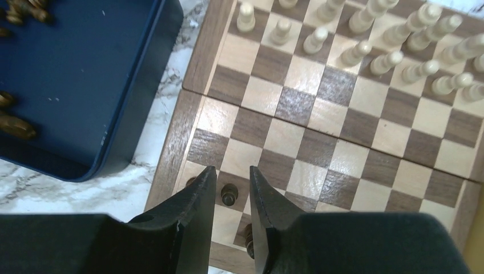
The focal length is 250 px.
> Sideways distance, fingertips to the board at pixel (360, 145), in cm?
11.2 cm right.
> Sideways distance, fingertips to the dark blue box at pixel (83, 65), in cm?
14.9 cm left.
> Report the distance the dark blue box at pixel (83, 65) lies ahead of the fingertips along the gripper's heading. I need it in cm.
12.8 cm.
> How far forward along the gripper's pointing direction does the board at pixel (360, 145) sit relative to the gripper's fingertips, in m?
0.056 m.
